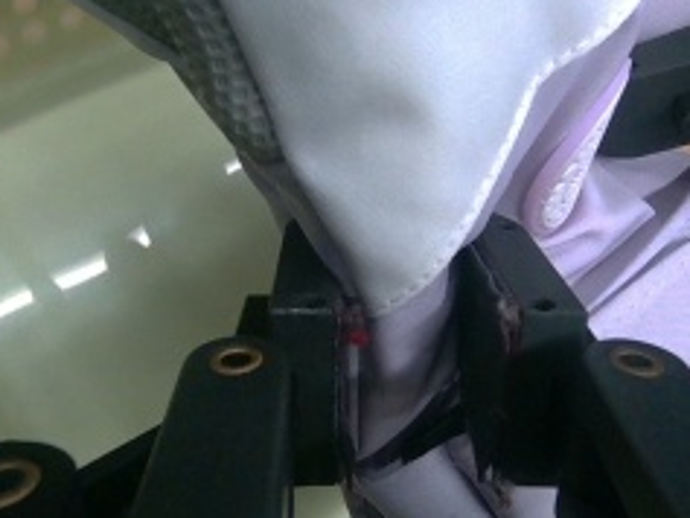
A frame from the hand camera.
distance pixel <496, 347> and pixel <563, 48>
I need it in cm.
4.1cm
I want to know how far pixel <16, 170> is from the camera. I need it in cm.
23.8cm
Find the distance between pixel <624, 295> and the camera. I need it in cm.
10.9cm
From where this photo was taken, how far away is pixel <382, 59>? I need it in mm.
64mm
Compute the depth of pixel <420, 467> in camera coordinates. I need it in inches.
3.6in
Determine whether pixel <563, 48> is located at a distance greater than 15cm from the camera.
no
